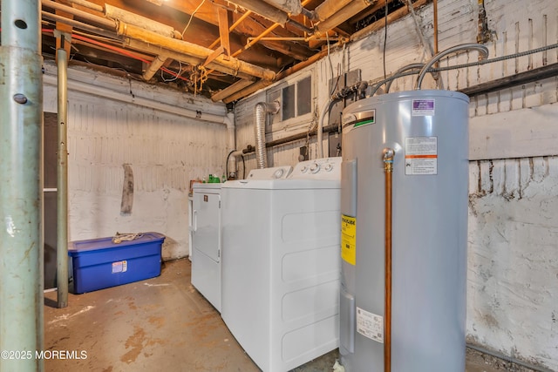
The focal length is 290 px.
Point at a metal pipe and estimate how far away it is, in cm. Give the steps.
Location: (61, 180)
Endpoints: (61, 44), (61, 306)
Size in pixels = 306 − 44 = 262 px
Real size ≈ 202.5 cm
Depth = focal length × real size ÷ size in pixels = 290 × 202.5 ÷ 262 = 224.1 cm
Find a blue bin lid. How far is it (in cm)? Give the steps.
Location: (110, 244)
Endpoints: (68, 247), (164, 236)
Size in pixels = √((164 − 68)² + (247 − 236)²) = 97 px
Real size ≈ 87.5 cm
Depth = focal length × real size ÷ size in pixels = 290 × 87.5 ÷ 97 = 261.6 cm
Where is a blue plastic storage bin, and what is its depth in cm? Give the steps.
Location: (114, 261)
Endpoints: (71, 270), (159, 253)
Size in pixels = √((159 − 71)² + (270 − 253)²) = 90 px
Real size ≈ 80.6 cm
Depth = focal length × real size ÷ size in pixels = 290 × 80.6 ÷ 90 = 259.7 cm
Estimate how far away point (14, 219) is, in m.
1.08
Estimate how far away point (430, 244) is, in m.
1.36
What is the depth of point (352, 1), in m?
1.82
